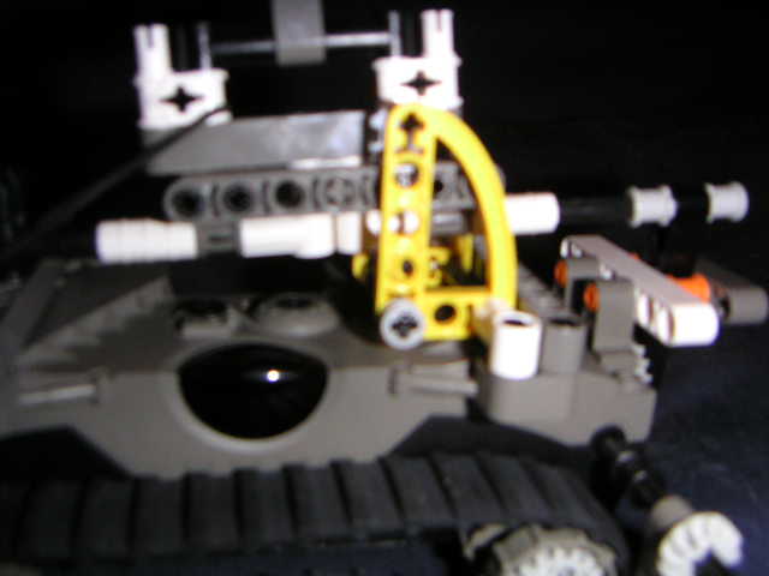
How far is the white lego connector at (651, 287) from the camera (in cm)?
17.0
